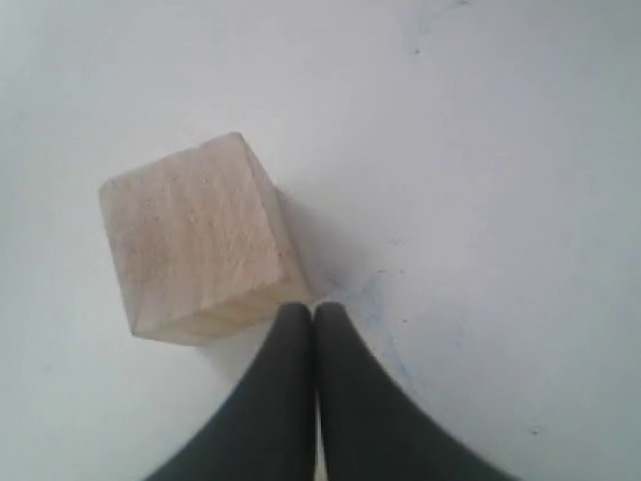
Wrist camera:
> Relative to the camera, is the surface at (415, 268) nearer than the surface at (31, 21)?
yes
> What is the depth value of the surface at (24, 452)?
The surface at (24, 452) sits about 253 mm away.
> Could you estimate how far the surface at (522, 195) is from the camera?
The camera is 262 mm from the surface at (522, 195).
